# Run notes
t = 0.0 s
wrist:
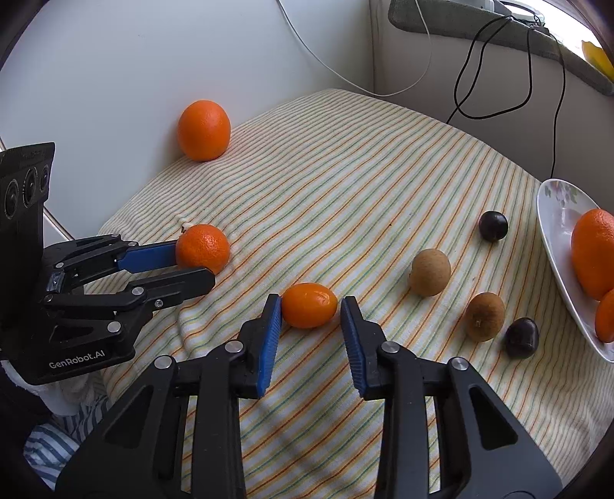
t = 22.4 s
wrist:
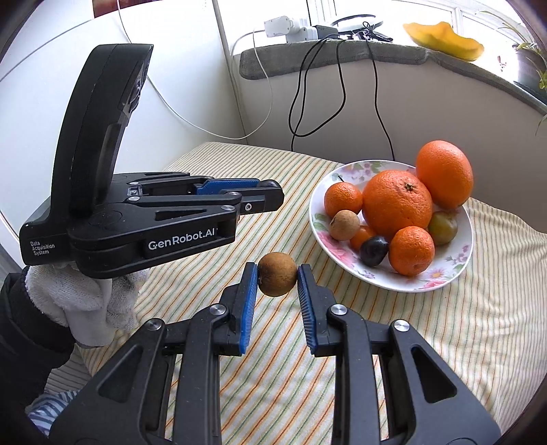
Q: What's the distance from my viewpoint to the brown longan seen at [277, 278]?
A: about 11.3 cm
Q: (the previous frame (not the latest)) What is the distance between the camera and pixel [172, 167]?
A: about 25.3 cm
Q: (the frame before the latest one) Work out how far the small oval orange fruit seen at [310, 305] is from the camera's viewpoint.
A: about 11.3 cm
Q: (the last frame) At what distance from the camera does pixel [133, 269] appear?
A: about 7.1 cm
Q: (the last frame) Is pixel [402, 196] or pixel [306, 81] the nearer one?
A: pixel [402, 196]
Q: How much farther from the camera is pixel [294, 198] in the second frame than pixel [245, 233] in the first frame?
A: 9.7 cm
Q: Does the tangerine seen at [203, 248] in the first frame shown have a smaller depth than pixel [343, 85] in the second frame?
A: yes
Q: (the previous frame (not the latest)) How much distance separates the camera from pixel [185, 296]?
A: about 11.9 cm
